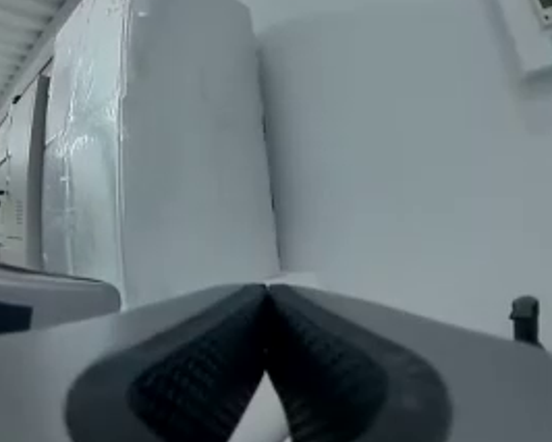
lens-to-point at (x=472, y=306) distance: 55.9 cm
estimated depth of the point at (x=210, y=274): 53.8 cm
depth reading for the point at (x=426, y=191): 59.0 cm
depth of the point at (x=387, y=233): 63.8 cm
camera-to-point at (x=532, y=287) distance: 49.9 cm
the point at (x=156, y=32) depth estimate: 45.5 cm
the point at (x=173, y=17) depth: 48.3 cm
